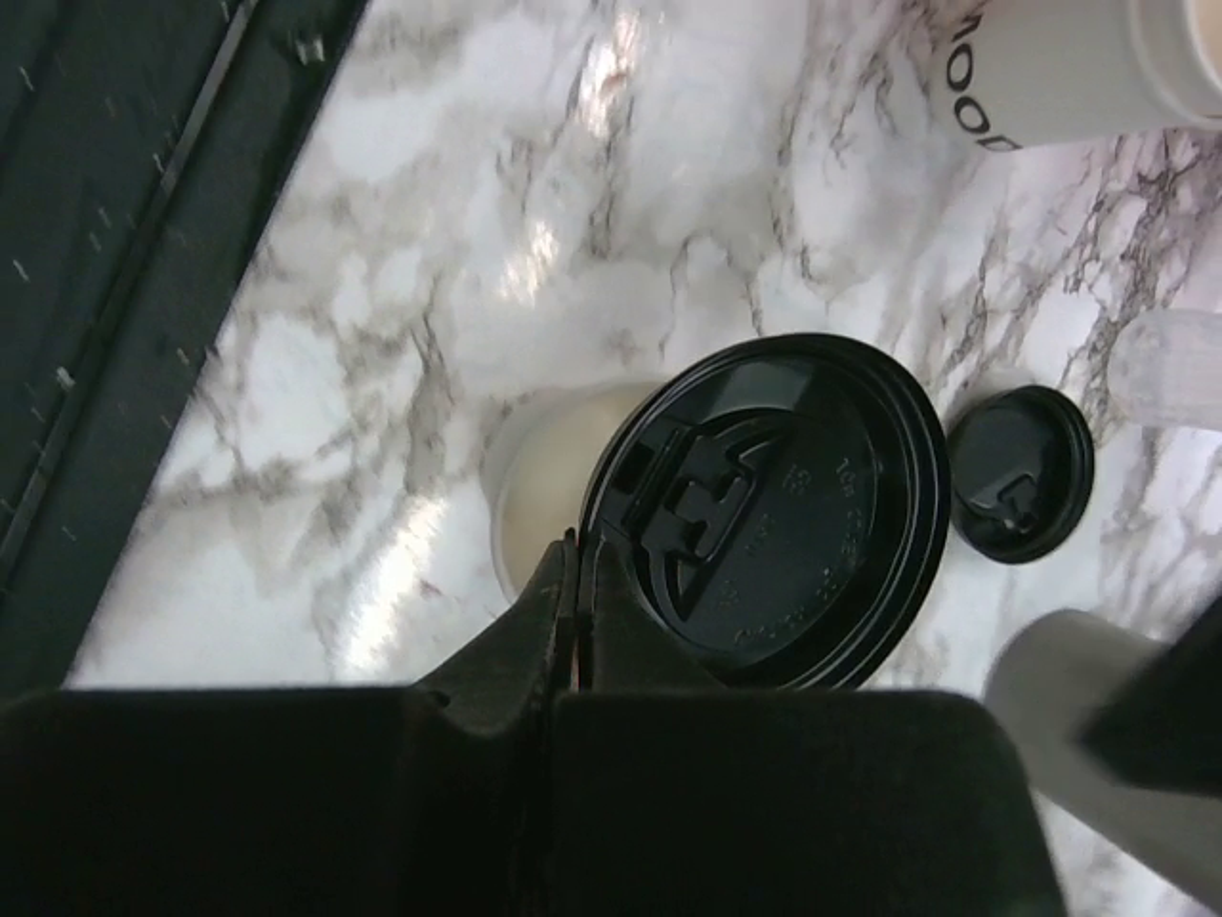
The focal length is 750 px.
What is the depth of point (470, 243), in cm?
29.3
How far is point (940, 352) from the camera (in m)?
0.374
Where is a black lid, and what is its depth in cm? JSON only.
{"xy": [1020, 447], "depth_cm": 39.4}
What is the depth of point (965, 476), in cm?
38.7
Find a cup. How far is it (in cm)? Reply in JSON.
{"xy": [1028, 71], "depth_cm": 29.1}
